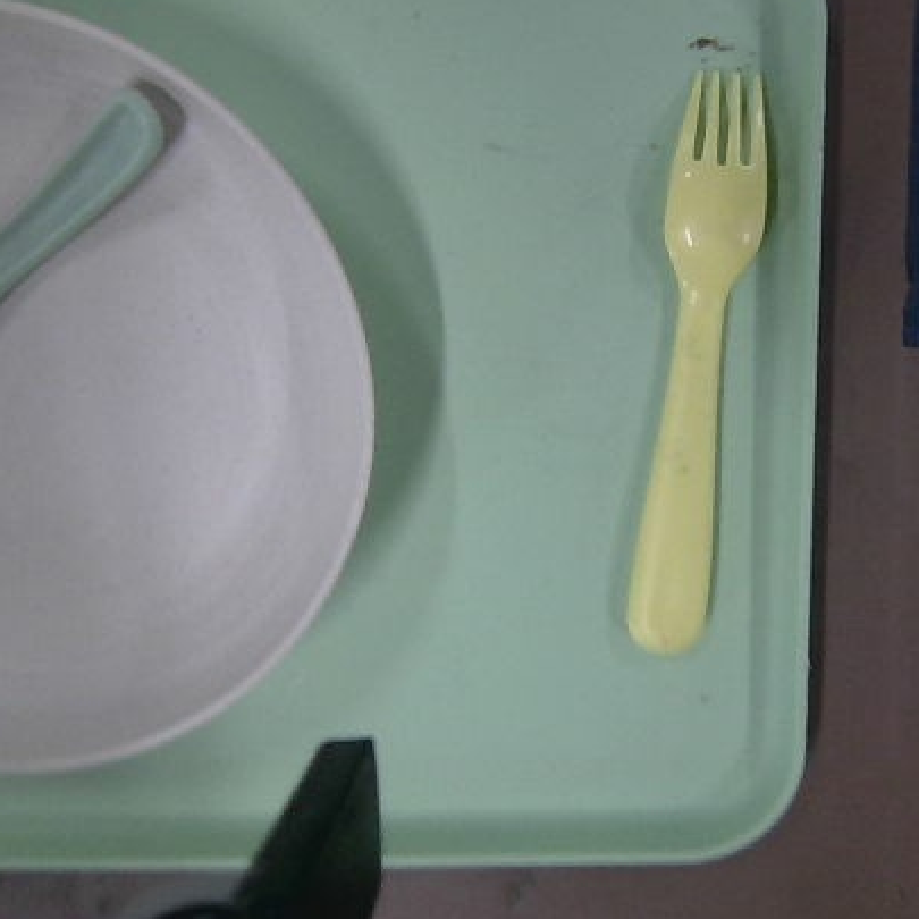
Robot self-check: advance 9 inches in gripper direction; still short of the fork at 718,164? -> no
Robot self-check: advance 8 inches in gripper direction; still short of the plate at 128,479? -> no
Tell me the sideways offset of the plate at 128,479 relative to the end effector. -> left 15.8 centimeters
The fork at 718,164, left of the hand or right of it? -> right
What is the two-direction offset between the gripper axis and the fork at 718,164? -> right 1.5 centimeters, up 10.4 centimeters
